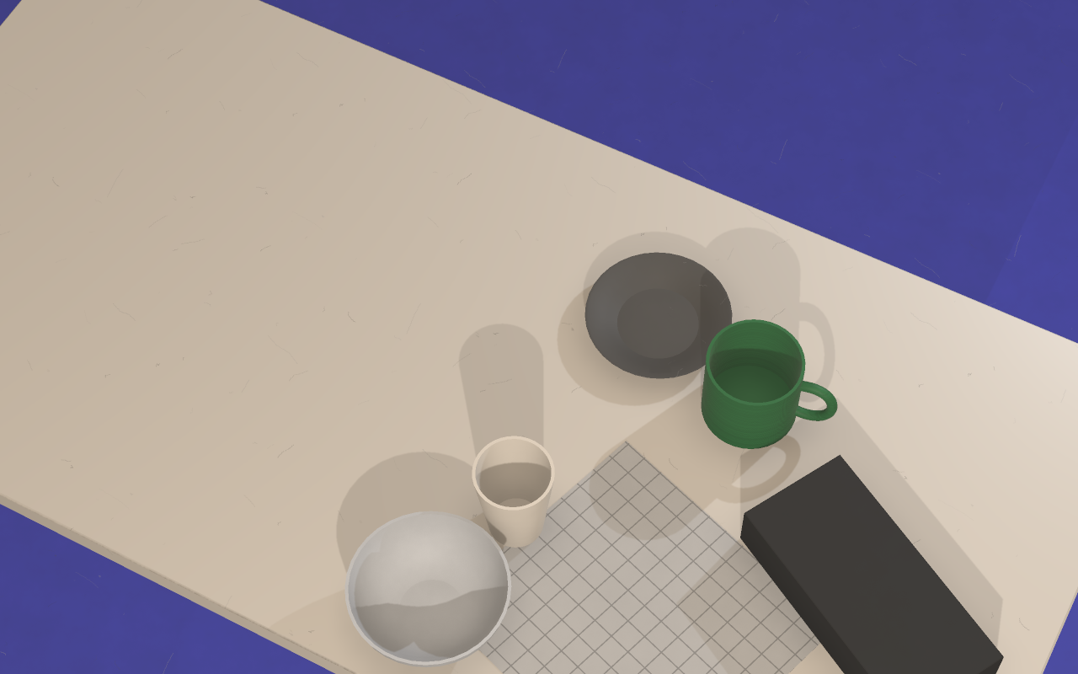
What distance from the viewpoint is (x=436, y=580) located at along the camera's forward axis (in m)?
1.926

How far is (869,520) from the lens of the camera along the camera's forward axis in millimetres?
1896

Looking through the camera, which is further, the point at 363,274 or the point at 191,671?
the point at 191,671

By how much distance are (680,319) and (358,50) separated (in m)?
0.474

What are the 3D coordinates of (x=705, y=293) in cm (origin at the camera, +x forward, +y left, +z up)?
(206.8, -16.3, 4.3)

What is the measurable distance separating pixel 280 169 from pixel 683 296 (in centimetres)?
43.7

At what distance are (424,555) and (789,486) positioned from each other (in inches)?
13.36

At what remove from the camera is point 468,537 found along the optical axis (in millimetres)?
1911

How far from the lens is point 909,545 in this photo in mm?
1883

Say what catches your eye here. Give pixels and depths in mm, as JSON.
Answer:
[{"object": "mug", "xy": [757, 385], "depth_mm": 2025}, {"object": "cup", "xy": [514, 485], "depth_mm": 1950}]

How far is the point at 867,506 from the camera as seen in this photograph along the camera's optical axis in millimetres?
1902

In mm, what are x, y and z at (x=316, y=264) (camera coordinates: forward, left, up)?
(2106, 223, 72)

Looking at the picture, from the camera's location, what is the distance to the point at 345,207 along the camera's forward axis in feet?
7.023

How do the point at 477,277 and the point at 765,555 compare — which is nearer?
the point at 765,555

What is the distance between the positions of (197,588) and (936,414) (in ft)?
2.345

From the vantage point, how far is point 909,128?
3183mm

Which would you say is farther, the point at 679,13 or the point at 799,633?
the point at 679,13

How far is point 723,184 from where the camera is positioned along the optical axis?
3.136m
